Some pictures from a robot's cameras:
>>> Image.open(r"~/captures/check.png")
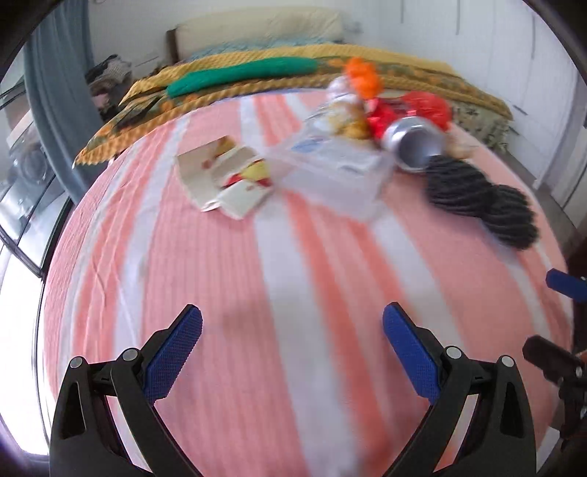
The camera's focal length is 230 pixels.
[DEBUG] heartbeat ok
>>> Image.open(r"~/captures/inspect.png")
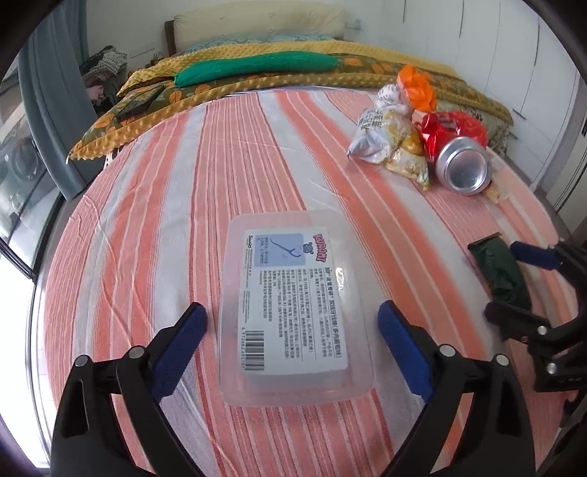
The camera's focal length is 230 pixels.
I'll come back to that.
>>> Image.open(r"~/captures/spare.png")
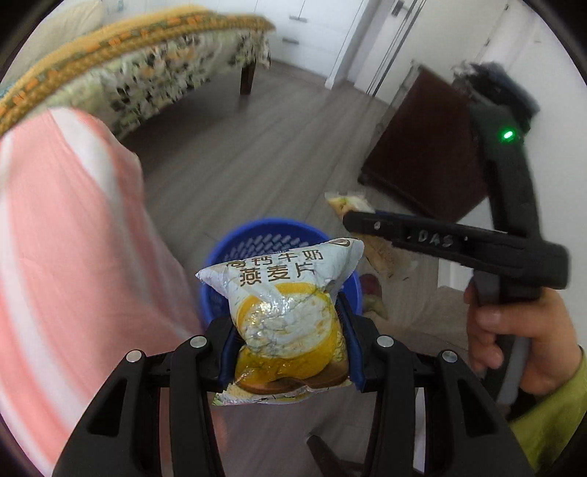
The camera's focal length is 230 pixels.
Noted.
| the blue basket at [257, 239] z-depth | 16.3 inches |
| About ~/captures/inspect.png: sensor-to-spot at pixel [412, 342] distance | 2.9 inches |
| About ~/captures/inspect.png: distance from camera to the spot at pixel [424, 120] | 6.4 inches |
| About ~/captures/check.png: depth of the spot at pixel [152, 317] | 4.8 inches |
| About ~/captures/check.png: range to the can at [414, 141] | 6.1 inches |
